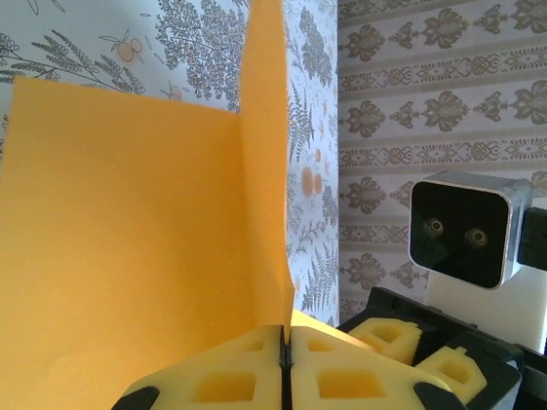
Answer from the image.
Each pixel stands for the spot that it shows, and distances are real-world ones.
d(point (149, 316), point (24, 123)): 10.2 cm
depth reading for point (30, 318): 15.5 cm
distance between point (503, 325) and point (394, 146): 55.1 cm
